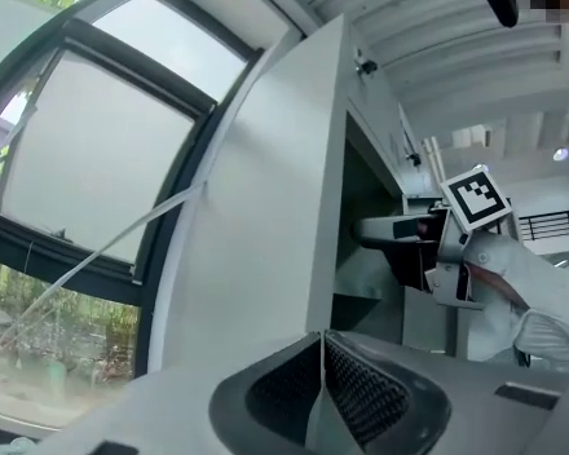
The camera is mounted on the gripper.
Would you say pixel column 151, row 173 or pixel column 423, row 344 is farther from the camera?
Pixel column 151, row 173
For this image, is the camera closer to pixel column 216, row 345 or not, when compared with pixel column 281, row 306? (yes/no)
No
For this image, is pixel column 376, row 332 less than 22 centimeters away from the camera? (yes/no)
No
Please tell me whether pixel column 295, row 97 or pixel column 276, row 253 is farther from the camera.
Pixel column 295, row 97
